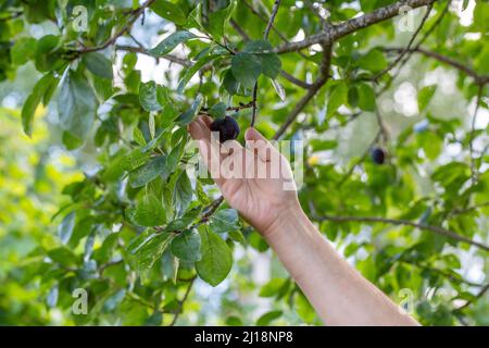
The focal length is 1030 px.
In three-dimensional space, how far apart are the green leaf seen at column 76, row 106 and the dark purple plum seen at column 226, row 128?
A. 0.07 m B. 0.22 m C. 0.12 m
B
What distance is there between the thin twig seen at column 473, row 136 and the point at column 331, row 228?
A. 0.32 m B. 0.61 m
A
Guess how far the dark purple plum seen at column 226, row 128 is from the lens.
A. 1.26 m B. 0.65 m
A
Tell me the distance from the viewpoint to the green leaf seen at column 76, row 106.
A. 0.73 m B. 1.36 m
B
